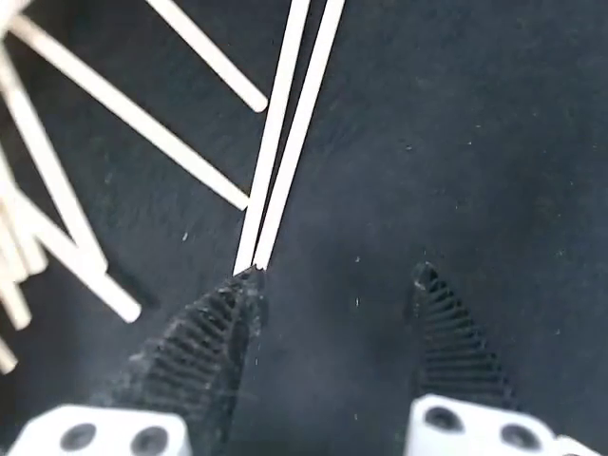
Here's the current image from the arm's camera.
Range to the surface at (333, 395)?
Options: 11.2 cm | 18.2 cm
18.2 cm
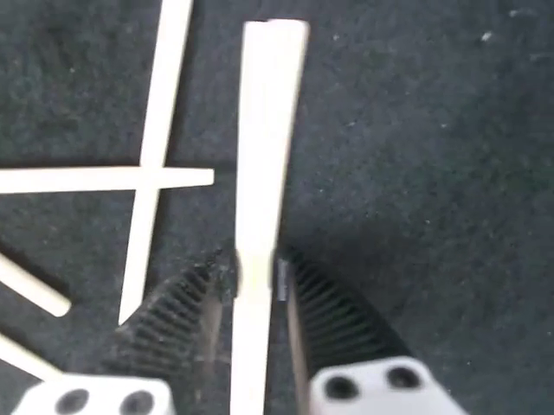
Range to the surface at (509, 282)?
Options: 12.0 cm | 6.7 cm | 21.4 cm | 38.1 cm
12.0 cm
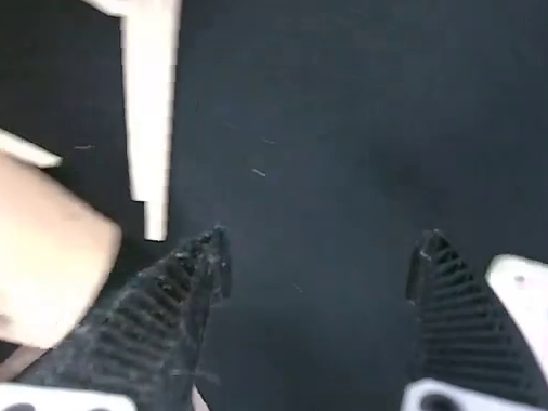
Range to the surface at (540, 328)?
Options: 25.3 cm | 12.2 cm
25.3 cm
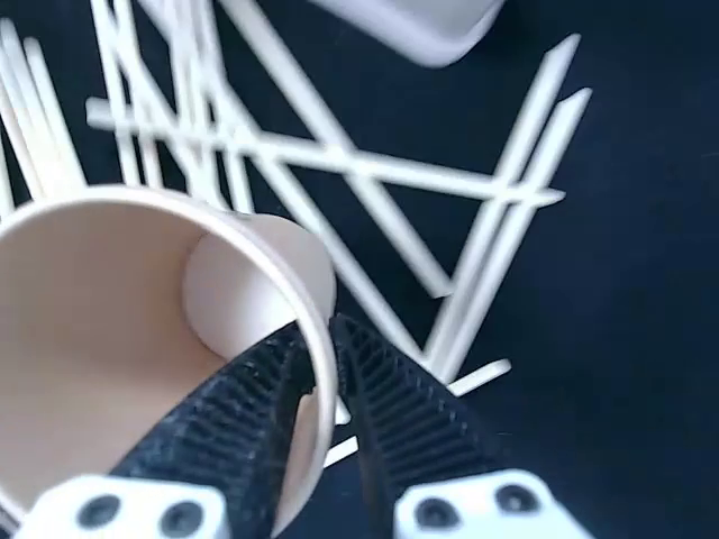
Range to the surface at (410, 471)?
Options: 13.5 cm | 8.6 cm | 21.1 cm
8.6 cm
